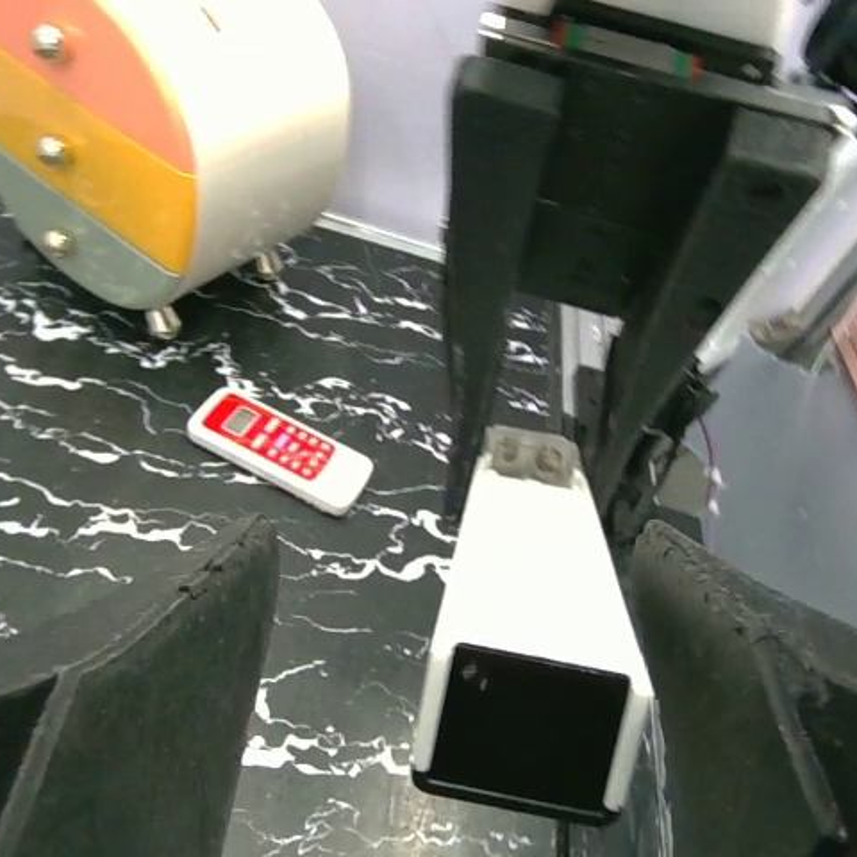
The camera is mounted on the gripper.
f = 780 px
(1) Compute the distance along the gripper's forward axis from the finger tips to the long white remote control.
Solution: 273 millimeters
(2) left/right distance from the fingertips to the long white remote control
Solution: 129 millimeters to the left
